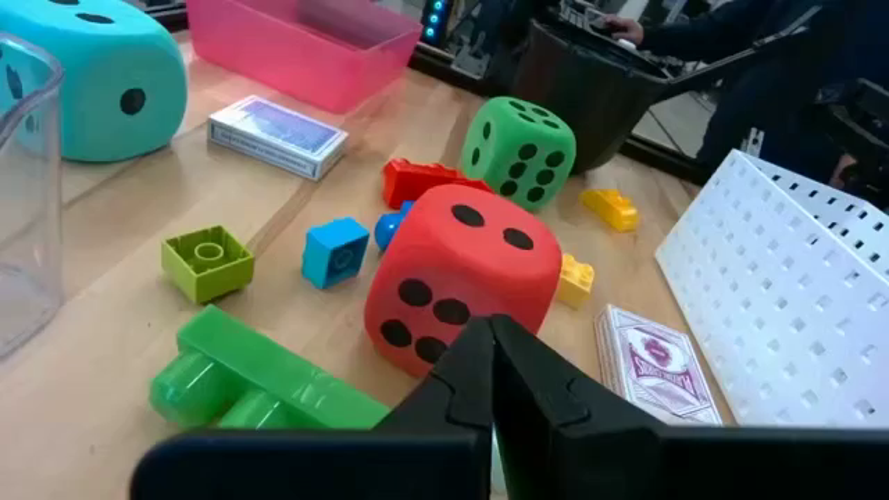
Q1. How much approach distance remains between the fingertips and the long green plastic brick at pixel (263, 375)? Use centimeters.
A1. Something like 5.1 centimeters.

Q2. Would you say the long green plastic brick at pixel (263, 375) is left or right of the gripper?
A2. For the long green plastic brick at pixel (263, 375), it's left.

